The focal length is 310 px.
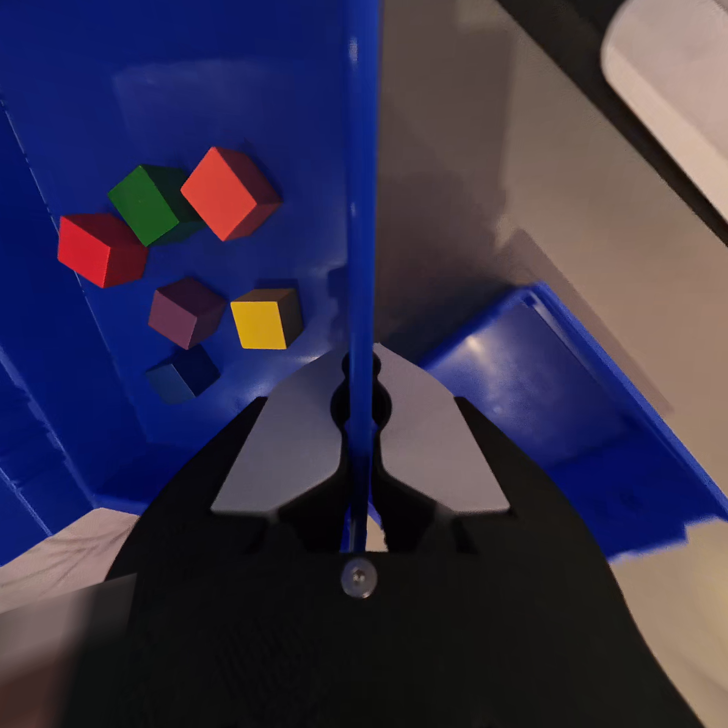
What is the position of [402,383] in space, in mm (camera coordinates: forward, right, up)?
(102, 13, -7)

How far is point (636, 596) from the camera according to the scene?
35.8 cm

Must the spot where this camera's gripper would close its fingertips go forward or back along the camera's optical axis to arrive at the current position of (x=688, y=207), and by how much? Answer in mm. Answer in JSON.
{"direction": "forward", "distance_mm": 83}

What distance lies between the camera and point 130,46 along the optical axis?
0.419 feet

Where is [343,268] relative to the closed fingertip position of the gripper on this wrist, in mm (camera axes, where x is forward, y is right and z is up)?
(8, -9, 42)

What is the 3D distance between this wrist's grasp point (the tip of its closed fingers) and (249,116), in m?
0.11

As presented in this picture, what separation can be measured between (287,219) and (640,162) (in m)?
0.27

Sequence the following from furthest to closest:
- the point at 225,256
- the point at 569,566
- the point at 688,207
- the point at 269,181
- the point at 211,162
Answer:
the point at 688,207
the point at 225,256
the point at 269,181
the point at 211,162
the point at 569,566

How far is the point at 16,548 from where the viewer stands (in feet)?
0.57

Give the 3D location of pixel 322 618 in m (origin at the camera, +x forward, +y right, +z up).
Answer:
(0.045, -0.006, -0.038)

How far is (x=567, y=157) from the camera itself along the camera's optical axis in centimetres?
23.9

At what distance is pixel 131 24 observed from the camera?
0.12 meters

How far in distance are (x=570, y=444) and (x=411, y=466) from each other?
323mm

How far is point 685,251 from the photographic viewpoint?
23.8cm

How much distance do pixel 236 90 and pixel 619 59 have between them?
0.26m

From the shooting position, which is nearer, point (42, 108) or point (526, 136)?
point (42, 108)

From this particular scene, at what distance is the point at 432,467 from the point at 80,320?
0.23 metres

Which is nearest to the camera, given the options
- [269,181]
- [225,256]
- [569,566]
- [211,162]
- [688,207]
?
[569,566]

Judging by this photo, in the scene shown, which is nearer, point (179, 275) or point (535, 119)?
point (179, 275)

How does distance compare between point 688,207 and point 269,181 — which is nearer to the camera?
point 269,181

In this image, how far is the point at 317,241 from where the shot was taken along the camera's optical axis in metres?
0.15

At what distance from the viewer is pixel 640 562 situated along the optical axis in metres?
0.34

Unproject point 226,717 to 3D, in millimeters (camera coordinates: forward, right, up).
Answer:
(37, -17, -43)

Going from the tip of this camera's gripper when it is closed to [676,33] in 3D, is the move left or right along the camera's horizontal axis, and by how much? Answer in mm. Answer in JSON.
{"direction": "right", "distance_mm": 204}

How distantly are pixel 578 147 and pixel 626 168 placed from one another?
39mm

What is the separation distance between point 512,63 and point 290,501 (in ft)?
1.07

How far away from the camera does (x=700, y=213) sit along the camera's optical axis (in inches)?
8.99
